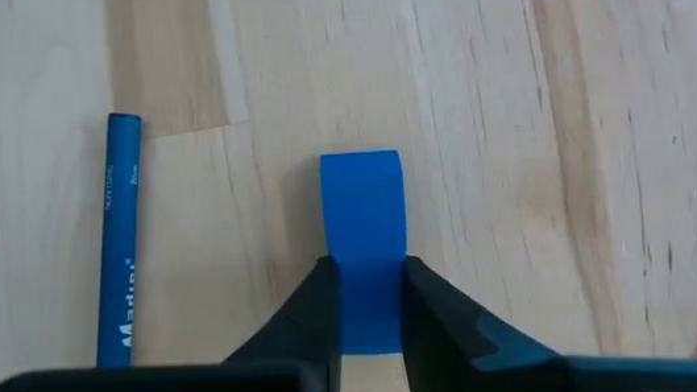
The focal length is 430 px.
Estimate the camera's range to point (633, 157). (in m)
0.100m
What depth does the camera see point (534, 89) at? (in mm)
99mm
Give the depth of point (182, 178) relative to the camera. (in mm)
99mm
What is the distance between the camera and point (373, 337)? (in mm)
89mm
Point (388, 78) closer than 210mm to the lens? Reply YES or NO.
YES
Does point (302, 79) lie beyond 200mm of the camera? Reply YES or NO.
NO
